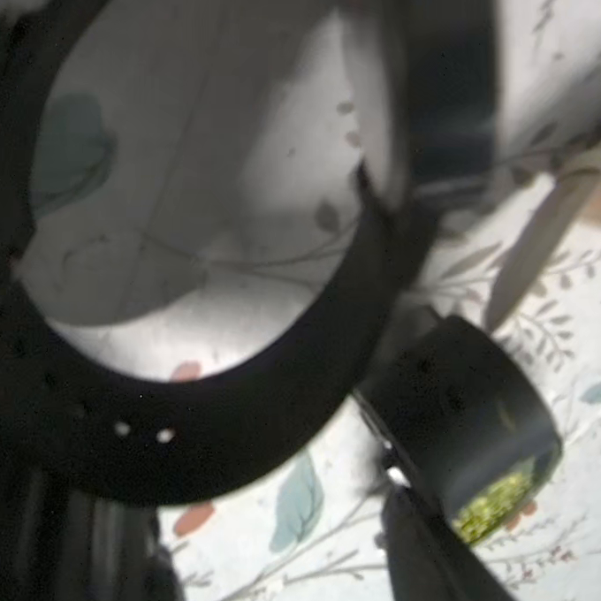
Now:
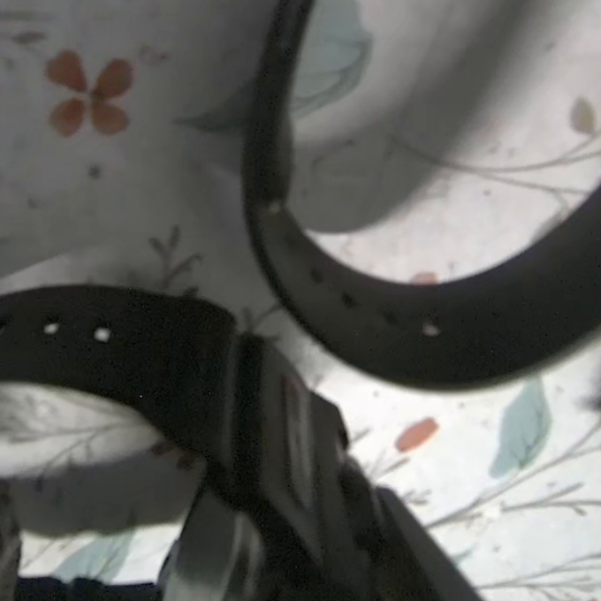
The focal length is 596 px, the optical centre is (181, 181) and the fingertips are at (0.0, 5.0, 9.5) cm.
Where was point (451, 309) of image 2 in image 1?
[184, 416]
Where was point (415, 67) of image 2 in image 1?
[164, 167]
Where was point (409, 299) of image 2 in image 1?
[152, 401]
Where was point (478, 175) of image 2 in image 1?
[234, 269]
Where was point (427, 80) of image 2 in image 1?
[176, 180]
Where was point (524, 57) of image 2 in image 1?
[268, 162]
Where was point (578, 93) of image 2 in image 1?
[321, 195]
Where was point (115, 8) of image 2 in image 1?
out of view
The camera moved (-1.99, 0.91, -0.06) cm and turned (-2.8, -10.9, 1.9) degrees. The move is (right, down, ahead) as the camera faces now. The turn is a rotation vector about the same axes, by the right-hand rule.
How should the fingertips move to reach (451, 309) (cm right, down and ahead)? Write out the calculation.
Same point in image 1: (184, 416)
Lens distortion: small
Corrected for the turn = (184, 416) rotated by (2.8, 10.9, -1.9) degrees = (305, 385)
Parallax in x = 305 − 451 = -146 px
Pixels from centre = 305 − 181 = 124 px
Depth = (focal length × move right − pixels from centre × move ahead) ÷ parallax = (596 × (-1.99) − 124 × (-0.06)) ÷ (-146) = (-1186.04 − (-7.44)) ÷ (-146) = -1178.6 ÷ (-146) = 8.1 cm
Right of the camera = (x − centre x) × depth ÷ focal length = (451 − 181) × 8.1 ÷ 596 = 3.7 cm
Down from the camera = (y − centre y) × depth ÷ focal length = (309 − 181) × 8.1 ÷ 596 = 1.7 cm
From the fingertips = (right, down, depth) − fingertips = (3.7, 1.7, 8.1) − (0.0, 5.0, 9.5) = (3.7, -3.3, -1.4) cm
Would closing now pinch that exact spot? no
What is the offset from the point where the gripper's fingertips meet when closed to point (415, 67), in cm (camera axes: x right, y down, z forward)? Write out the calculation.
Same point in image 1: (164, 167)
Lens distortion: small
Corrected for the turn = (164, 167) rotated by (2.8, 10.9, -1.9) degrees = (277, 136)
Parallax in x = 277 − 415 = -138 px
Pixels from centre = 277 − 181 = 96 px
Depth = (focal length × move right − pixels from centre × move ahead) ÷ parallax = (596 × (-1.99) − 96 × (-0.06)) ÷ (-138) = (-1186.04 − (-5.76)) ÷ (-138) = -1180.28 ÷ (-138) = 8.6 cm
Right of the camera = (x − centre x) × depth ÷ focal length = (415 − 181) × 8.6 ÷ 596 = 3.4 cm
Down from the camera = (y − centre y) × depth ÷ focal length = (67 − 181) × 8.6 ÷ 596 = -1.6 cm
From the fingertips = (right, down, depth) − fingertips = (3.4, -1.6, 8.6) − (0.0, 5.0, 9.5) = (3.4, -6.6, -0.9) cm
Would closing now pinch that exact spot? no
